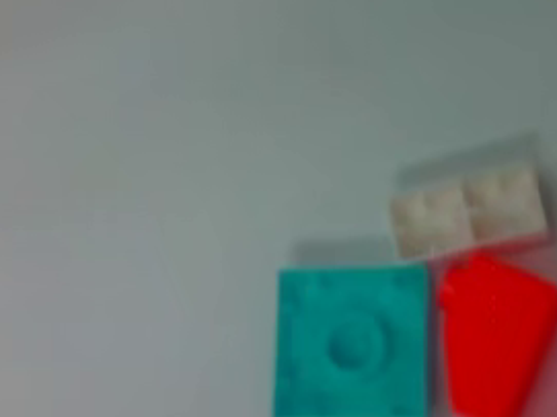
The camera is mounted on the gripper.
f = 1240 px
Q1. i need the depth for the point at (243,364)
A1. Measured from the camera, the point at (243,364) is 26.8 cm away.

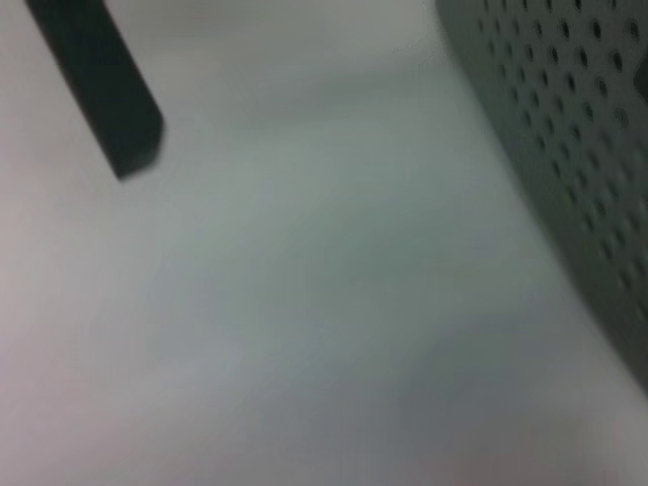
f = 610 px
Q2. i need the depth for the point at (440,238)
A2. Measured from the camera, the point at (440,238) is 24.0 cm away.

